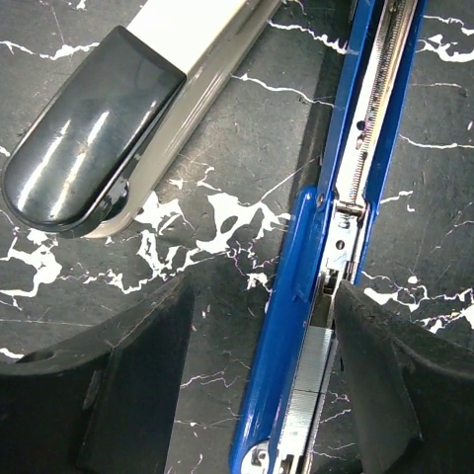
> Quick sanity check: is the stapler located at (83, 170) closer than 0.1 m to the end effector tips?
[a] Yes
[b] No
[a]
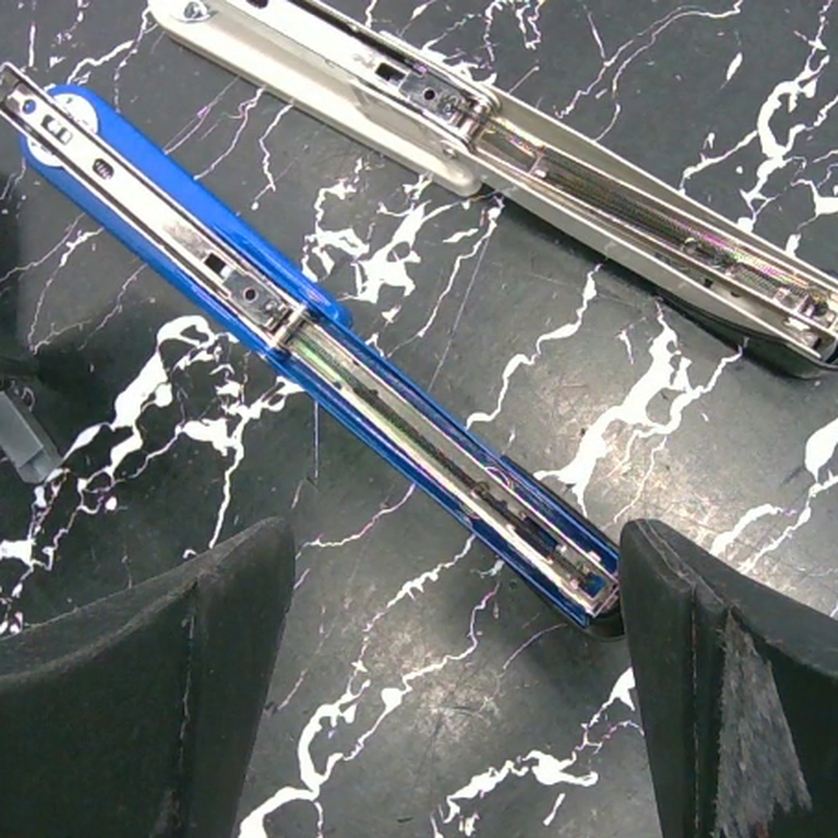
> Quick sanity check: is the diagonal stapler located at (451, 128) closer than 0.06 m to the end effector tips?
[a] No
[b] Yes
[a]
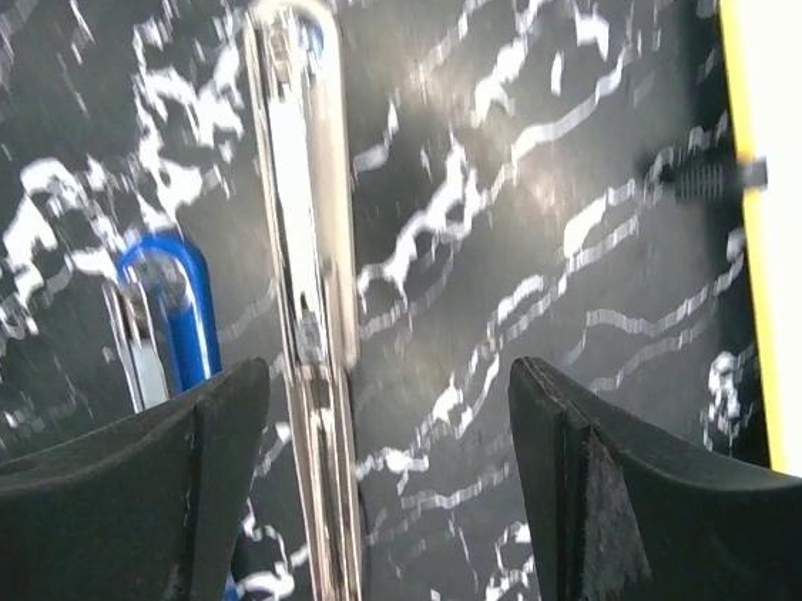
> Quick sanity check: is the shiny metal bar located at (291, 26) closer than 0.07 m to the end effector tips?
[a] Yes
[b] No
[b]
